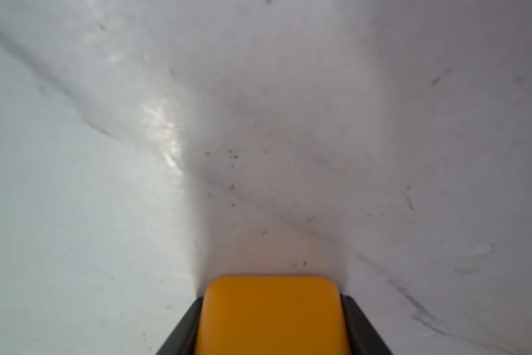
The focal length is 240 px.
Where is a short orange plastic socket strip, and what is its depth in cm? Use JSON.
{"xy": [273, 344], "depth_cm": 7.1}
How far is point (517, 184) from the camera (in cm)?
6.9
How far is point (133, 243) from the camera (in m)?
0.08
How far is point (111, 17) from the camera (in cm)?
4.6
